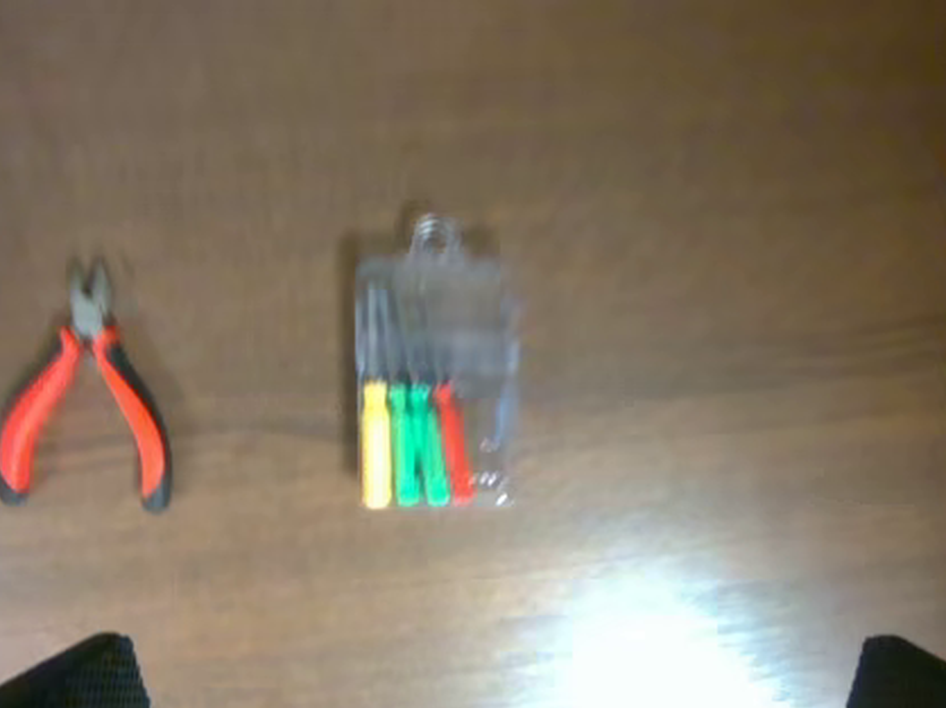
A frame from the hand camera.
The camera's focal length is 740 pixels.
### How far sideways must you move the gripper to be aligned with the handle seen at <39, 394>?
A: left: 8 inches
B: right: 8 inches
A

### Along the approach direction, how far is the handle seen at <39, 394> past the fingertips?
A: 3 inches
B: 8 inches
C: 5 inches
B

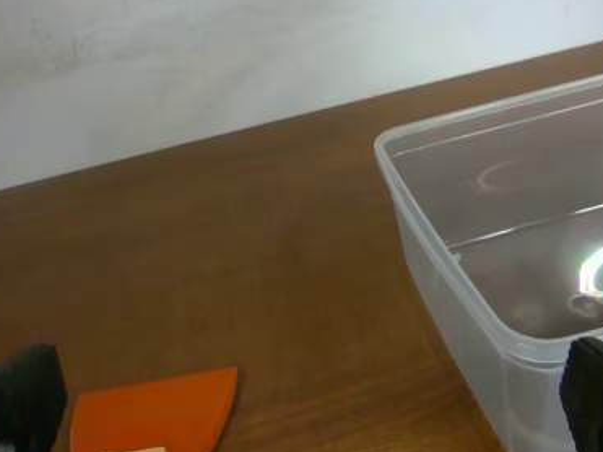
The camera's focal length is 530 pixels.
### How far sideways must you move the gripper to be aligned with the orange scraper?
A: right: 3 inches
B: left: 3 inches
B

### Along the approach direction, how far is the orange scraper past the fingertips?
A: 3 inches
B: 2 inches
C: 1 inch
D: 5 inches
D

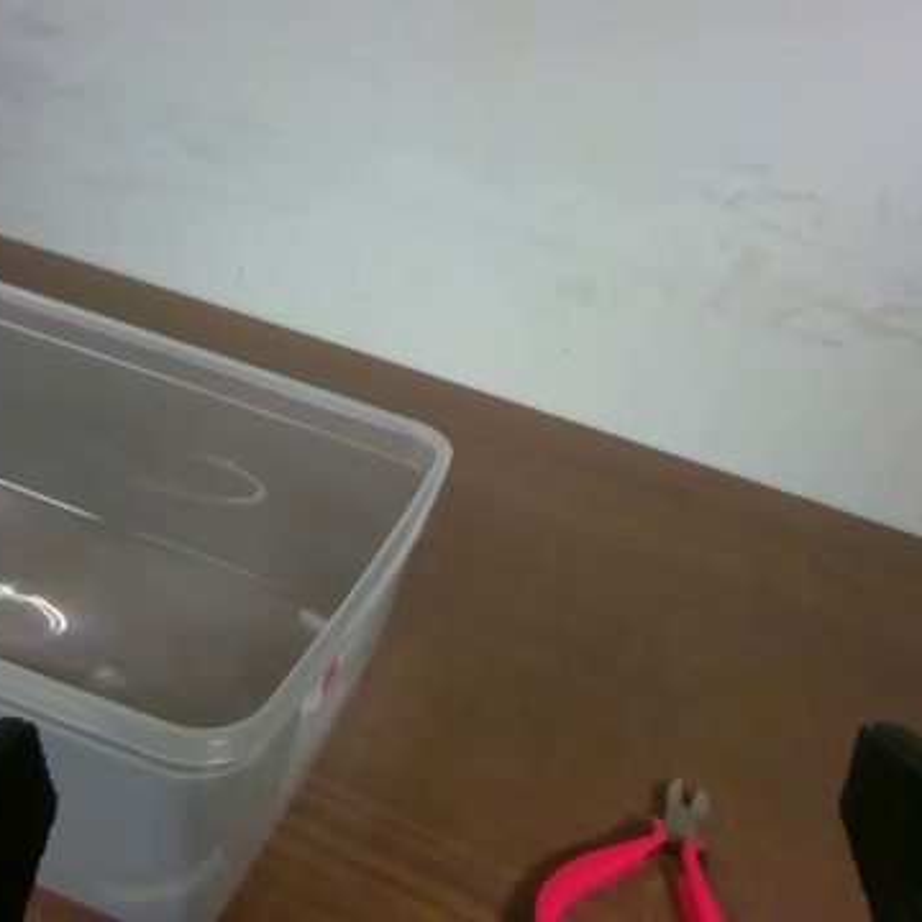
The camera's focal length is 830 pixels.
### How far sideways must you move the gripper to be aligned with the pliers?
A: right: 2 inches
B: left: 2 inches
A

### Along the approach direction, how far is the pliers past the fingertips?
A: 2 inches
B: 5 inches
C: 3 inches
B

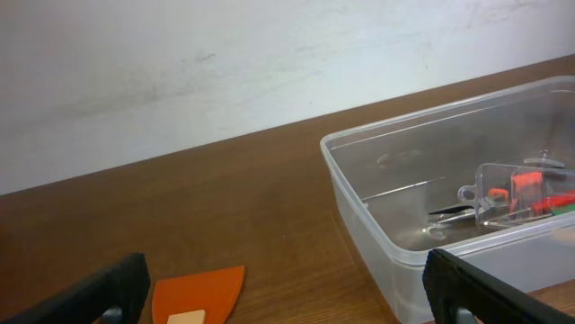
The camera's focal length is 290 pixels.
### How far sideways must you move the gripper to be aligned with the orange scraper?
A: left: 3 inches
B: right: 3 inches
A

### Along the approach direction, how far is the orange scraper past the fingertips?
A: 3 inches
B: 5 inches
B

